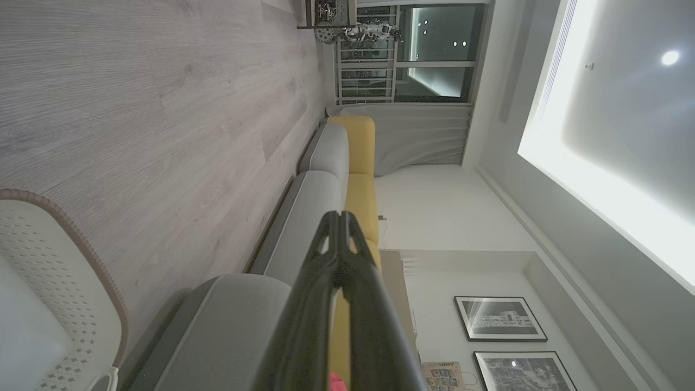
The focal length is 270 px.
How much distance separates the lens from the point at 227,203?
3.290 feet

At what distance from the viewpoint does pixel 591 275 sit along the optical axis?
2222 millimetres

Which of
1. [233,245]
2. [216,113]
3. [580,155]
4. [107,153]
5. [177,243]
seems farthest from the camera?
[580,155]

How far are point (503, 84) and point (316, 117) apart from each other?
8.644 ft

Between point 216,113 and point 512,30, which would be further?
point 512,30

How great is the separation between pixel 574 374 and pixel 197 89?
2.868 m

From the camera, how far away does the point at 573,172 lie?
2.631 metres

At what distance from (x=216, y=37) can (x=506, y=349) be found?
2.670 m

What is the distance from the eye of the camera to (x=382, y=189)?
3500 millimetres

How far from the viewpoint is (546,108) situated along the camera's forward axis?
2990 millimetres

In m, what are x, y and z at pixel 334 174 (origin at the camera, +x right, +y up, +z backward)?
(-0.086, 0.095, -1.985)

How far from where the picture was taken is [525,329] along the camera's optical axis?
2141 millimetres

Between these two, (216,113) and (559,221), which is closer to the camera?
(216,113)

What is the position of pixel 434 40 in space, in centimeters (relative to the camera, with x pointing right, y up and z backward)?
(120.8, 200.3, -360.6)

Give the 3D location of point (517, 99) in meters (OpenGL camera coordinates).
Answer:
(2.270, 1.151, -3.459)

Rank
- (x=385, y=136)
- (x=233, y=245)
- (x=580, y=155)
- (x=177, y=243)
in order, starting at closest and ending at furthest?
(x=177, y=243)
(x=233, y=245)
(x=580, y=155)
(x=385, y=136)

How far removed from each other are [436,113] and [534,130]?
1.218m

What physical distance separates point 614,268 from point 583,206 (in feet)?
1.985

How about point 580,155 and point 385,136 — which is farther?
point 385,136

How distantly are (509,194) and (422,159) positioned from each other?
1.248m

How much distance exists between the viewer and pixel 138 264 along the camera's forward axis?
58.7cm

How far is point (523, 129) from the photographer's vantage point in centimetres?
331.2

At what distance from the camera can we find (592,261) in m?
2.240
